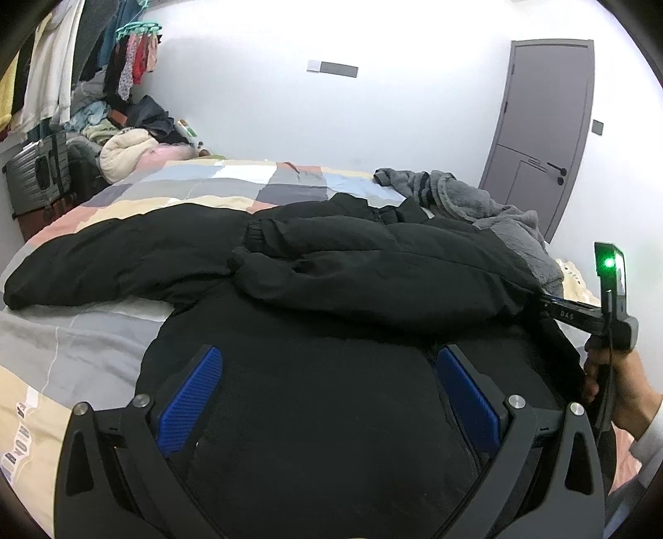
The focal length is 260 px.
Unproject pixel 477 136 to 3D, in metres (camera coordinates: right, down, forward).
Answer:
(1.213, -1.124, 1.604)

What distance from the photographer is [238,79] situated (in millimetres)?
1301

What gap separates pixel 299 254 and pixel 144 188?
62.5cm

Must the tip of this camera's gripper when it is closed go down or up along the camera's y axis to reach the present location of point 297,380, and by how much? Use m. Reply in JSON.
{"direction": "down", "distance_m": 0.054}

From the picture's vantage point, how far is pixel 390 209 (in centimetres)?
54.1

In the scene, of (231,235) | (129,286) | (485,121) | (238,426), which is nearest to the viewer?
(238,426)

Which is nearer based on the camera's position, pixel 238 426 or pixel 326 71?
pixel 238 426

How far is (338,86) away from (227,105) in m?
0.784

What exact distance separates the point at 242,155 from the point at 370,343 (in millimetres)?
1820

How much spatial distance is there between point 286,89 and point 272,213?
151.9 cm

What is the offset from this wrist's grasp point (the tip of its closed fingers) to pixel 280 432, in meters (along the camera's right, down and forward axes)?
(-0.035, 0.079, 0.026)

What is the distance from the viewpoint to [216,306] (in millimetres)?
260

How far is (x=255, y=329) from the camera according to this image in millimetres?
242

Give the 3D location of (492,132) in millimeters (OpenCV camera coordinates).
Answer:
(1364, -1179, 1571)

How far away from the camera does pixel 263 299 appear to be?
25.7 centimetres

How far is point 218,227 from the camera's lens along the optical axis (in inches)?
13.57

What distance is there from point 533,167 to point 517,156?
0.205 m

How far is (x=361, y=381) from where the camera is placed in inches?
8.08

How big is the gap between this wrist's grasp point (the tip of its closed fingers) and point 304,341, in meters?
0.113

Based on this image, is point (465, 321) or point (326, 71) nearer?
point (465, 321)

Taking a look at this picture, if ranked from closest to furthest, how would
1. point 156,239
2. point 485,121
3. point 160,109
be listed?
point 156,239
point 160,109
point 485,121

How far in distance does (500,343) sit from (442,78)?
1.974 m

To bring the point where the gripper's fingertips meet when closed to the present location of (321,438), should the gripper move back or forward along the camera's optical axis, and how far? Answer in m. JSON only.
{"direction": "forward", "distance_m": 0.024}

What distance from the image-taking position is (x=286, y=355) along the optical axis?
221 millimetres

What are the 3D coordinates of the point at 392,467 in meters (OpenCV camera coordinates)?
(0.045, 0.135, 0.137)

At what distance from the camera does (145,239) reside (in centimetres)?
28.0

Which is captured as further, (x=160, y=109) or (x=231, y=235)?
(x=160, y=109)
